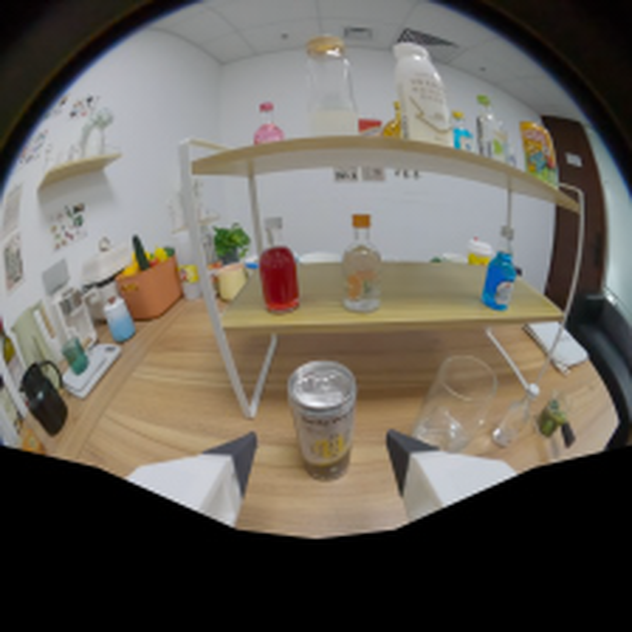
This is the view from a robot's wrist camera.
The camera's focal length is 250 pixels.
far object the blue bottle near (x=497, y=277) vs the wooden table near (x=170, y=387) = the wooden table
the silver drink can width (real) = 1.9 inches
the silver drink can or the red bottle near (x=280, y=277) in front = the silver drink can
